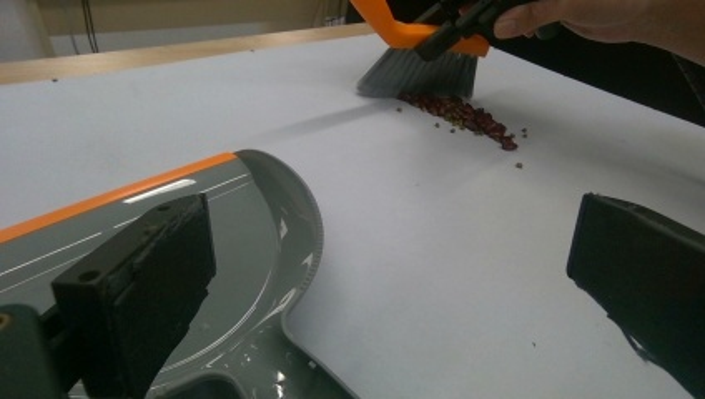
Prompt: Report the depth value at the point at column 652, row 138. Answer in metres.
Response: Approx. 0.421 metres.

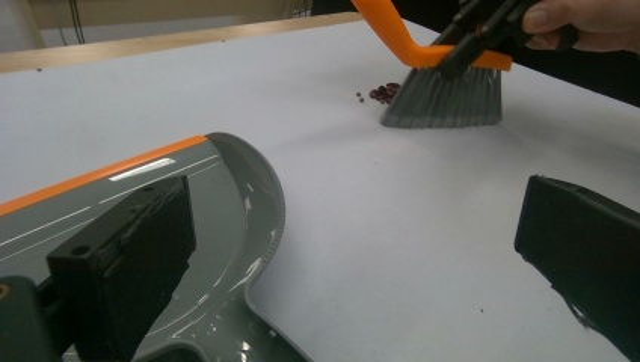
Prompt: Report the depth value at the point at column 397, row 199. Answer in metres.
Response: Approx. 0.245 metres.

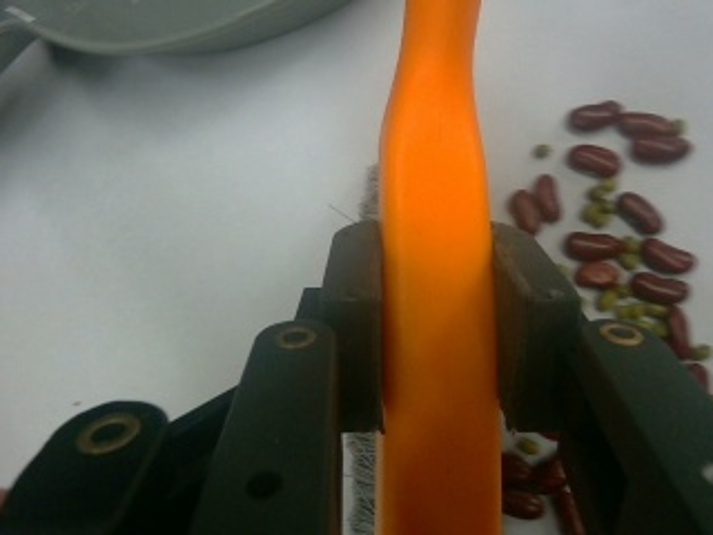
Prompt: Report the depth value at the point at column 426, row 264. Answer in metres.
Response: Approx. 0.086 metres.

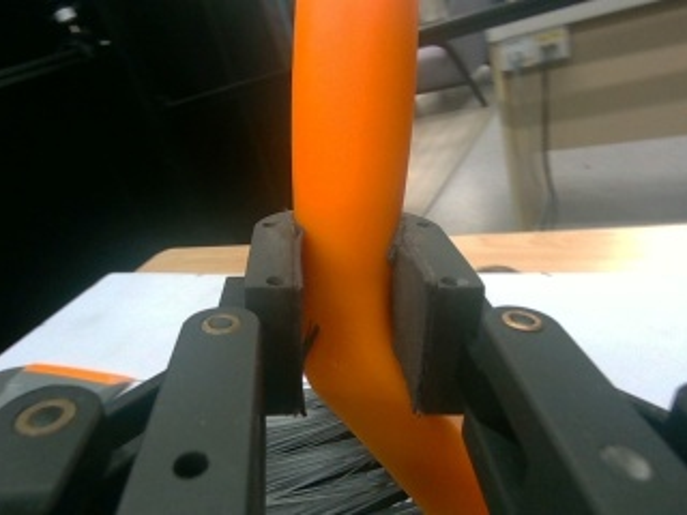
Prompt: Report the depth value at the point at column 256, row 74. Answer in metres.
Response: Approx. 1.401 metres.

